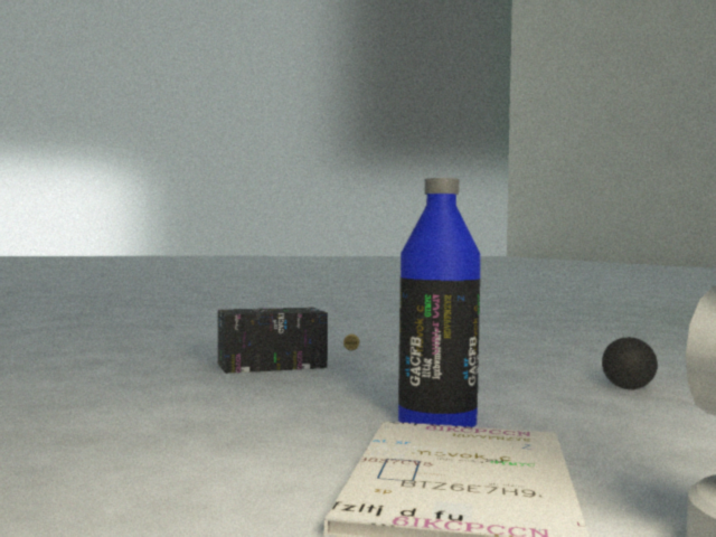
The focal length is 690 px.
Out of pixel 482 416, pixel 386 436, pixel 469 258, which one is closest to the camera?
pixel 386 436

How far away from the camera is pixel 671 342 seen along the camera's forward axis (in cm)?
109.8

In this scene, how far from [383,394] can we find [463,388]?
0.488ft

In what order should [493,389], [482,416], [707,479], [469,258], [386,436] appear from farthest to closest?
[493,389]
[482,416]
[469,258]
[386,436]
[707,479]

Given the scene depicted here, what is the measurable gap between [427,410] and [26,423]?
1.118ft

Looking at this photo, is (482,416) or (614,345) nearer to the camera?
(482,416)

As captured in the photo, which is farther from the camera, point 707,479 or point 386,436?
point 386,436

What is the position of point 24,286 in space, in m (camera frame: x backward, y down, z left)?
(-2.046, 0.054, 0.984)

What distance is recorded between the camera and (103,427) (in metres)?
0.58

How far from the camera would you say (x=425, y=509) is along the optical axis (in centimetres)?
39.0

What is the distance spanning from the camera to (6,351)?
940mm

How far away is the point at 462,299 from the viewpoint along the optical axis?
57.9 cm

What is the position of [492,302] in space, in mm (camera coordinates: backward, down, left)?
(-1740, 86, -338)

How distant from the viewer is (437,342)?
1.894 ft

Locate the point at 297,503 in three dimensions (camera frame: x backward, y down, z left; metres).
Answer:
(-0.421, 0.143, 0.037)

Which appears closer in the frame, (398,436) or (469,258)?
(398,436)

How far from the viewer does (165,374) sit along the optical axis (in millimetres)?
804

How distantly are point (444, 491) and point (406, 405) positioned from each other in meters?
0.18

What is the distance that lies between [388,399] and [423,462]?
22.1 cm

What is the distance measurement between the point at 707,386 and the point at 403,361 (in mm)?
291

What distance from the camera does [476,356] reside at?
595mm

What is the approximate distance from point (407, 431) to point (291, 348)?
31.4 centimetres

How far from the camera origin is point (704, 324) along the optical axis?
0.34 meters
